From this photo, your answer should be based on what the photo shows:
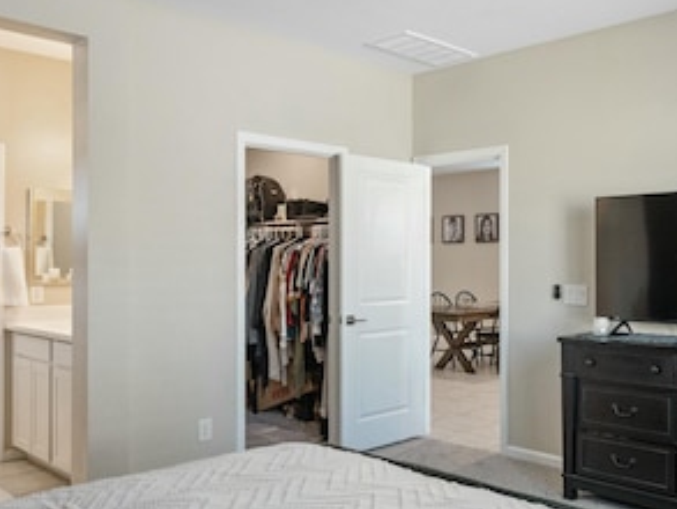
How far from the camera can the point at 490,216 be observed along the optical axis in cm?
929

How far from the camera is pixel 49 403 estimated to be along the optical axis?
4490mm

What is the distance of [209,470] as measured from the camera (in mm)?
2178

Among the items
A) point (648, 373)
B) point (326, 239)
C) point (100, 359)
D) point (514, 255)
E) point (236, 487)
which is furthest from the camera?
point (326, 239)

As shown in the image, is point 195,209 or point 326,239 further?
point 326,239

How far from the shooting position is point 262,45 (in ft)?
15.1

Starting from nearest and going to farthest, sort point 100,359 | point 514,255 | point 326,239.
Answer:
point 100,359 → point 514,255 → point 326,239

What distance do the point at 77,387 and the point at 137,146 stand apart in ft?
4.18

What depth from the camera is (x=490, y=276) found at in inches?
362

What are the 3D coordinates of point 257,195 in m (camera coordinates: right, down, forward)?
(-0.69, -0.51, 6.85)

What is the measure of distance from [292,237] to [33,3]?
106 inches

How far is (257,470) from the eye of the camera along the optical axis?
7.07ft

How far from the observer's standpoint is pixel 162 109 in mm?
4185

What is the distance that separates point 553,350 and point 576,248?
0.66 meters

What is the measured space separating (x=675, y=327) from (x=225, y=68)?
2962mm

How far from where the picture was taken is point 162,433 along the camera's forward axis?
13.4ft

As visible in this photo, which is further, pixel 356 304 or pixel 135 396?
pixel 356 304

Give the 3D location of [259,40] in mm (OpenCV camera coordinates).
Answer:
(-432, -1265, 4597)

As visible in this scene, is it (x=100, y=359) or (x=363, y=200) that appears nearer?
(x=100, y=359)

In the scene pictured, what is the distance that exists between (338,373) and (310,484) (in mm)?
2743

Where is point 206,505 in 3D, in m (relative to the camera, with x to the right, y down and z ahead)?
(-0.32, 0.63, 1.84)

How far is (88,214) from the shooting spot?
386 centimetres

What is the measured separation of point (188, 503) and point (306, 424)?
3881 mm
